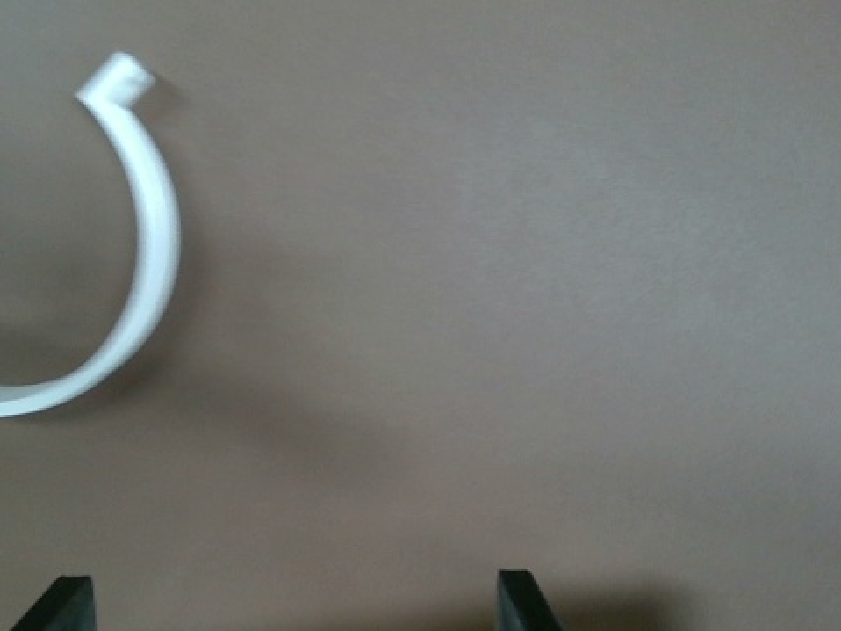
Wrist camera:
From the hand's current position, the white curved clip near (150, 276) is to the left.
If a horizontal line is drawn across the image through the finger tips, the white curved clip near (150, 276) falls above it.
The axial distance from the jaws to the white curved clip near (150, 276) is 5 inches.
